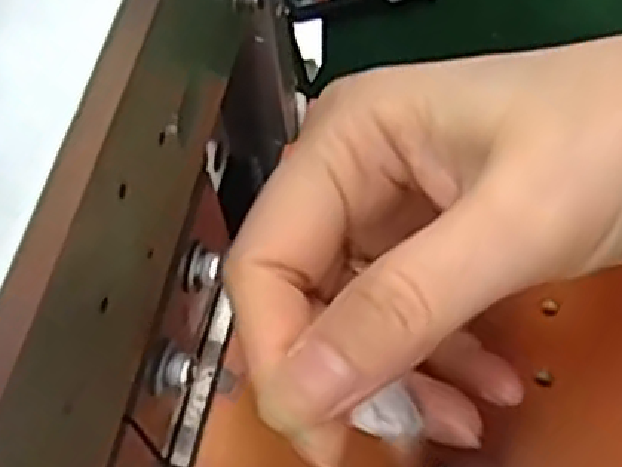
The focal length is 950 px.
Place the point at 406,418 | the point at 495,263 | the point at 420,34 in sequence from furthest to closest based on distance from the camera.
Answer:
the point at 420,34 → the point at 406,418 → the point at 495,263

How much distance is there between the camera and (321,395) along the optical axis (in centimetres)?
17.1

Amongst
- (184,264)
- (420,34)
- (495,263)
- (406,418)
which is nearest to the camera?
(495,263)

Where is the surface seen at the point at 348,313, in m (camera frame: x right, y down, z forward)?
(0.007, 0.014, 0.170)

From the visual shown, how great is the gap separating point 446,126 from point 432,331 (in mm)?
42

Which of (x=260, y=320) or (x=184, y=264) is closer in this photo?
(x=260, y=320)

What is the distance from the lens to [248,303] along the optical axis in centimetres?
18.5

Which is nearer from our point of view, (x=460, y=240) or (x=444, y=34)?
(x=460, y=240)

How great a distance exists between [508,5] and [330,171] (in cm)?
28.8

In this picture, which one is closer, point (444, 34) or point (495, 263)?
point (495, 263)

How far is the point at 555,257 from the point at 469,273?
1.6 cm

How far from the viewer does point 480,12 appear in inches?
17.43

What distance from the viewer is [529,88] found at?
0.582 feet

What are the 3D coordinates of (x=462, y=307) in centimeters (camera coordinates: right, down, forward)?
(2.7, 1.3, 16.6)

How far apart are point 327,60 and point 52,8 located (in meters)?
0.30

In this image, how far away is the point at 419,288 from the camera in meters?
0.17

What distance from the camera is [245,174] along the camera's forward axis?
0.28 metres

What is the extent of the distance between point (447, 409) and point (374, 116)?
0.06 meters

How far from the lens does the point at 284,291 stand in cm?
18.6

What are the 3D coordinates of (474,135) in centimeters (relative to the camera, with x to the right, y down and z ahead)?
(3.2, -1.9, 18.0)

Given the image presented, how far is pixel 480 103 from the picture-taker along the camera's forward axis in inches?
7.10

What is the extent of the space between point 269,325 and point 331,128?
4.1 centimetres

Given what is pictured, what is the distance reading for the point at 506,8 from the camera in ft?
1.45
